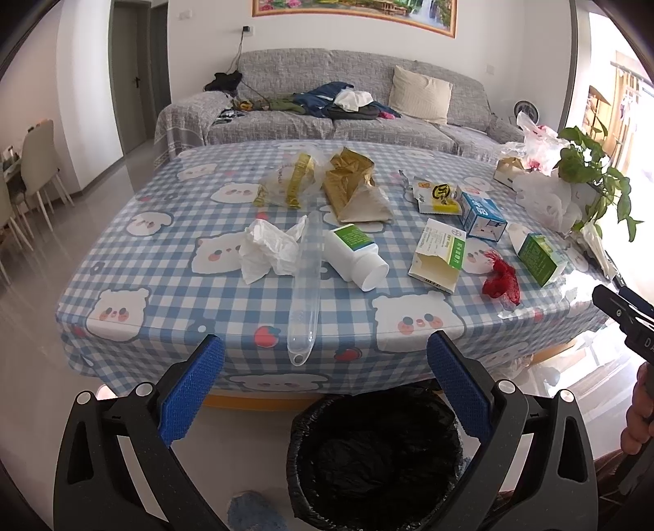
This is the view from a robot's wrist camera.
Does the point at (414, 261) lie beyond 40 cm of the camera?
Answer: No
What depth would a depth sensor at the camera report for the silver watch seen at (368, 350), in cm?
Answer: Not in this picture
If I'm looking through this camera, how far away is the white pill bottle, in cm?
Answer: 24.3
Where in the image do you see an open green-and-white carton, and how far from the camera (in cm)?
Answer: (440, 255), 27.4 cm
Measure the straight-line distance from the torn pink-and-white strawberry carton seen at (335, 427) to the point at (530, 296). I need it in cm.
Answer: Not found
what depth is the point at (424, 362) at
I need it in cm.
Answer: 26.7
